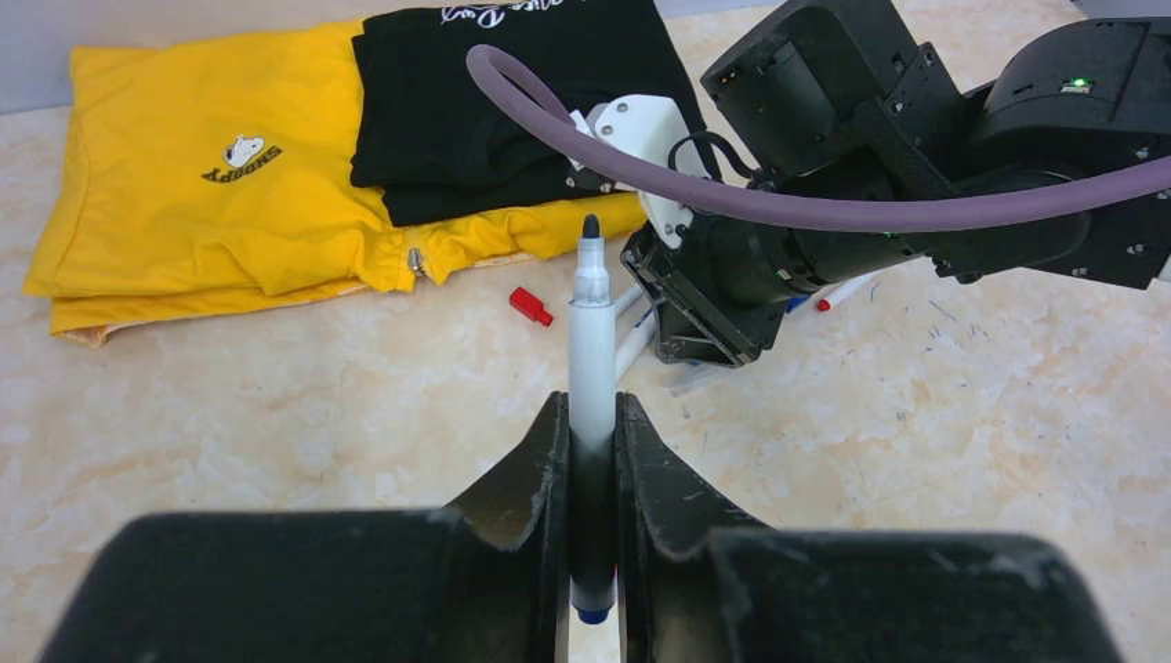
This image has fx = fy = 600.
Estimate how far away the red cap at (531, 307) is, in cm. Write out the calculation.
True span ≈ 3.5 cm
Opposite edges: (512, 293), (552, 322)
Span in pixels = √((552 - 512)² + (322 - 293)²) = 49 px
Depth = focal length · true span / span in pixels = 600 · 3.5 / 49 = 42.9 cm
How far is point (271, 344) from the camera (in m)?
0.407
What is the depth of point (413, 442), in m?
0.385
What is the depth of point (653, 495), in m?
0.088
